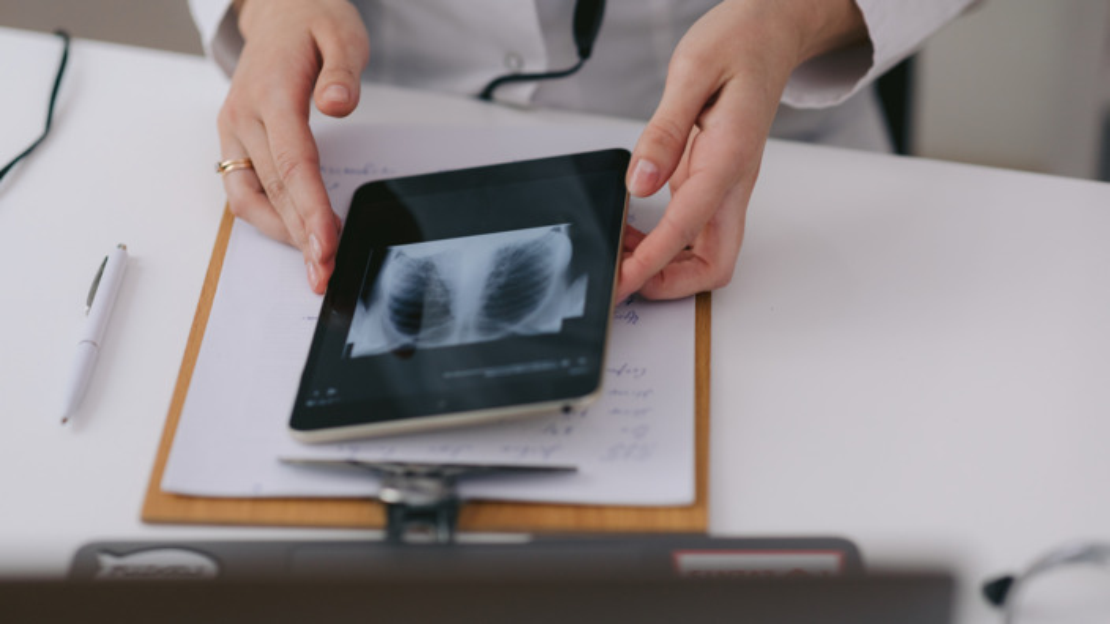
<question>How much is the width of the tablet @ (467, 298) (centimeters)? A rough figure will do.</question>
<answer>12 centimeters</answer>
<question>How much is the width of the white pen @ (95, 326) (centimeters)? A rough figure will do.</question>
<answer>1 centimeter</answer>
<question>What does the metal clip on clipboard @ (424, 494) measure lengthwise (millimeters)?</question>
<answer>115 millimeters</answer>
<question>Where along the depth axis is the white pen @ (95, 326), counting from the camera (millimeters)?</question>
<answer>666 millimeters</answer>
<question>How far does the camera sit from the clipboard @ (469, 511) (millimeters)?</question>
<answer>599 millimeters</answer>
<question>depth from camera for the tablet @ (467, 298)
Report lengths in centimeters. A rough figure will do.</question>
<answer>63 centimeters</answer>
